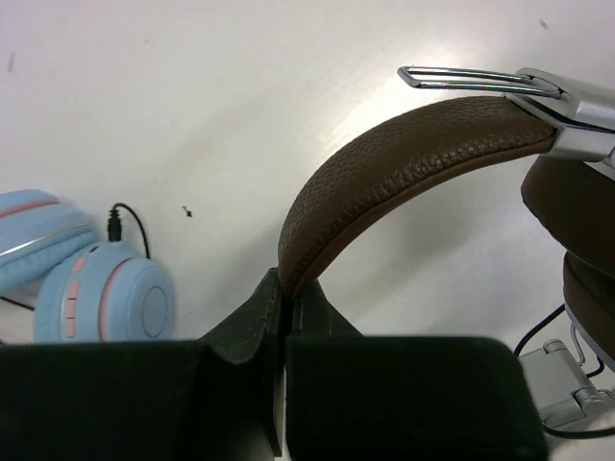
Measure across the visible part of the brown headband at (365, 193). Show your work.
Real size ≈ 7.6 cm
Edge pixels: (279, 244), (516, 107)
Size in pixels = sqrt((516 - 279)^2 + (244 - 107)^2) = 274 px
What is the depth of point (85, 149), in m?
0.269
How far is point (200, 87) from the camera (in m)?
0.266
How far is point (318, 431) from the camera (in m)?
0.029
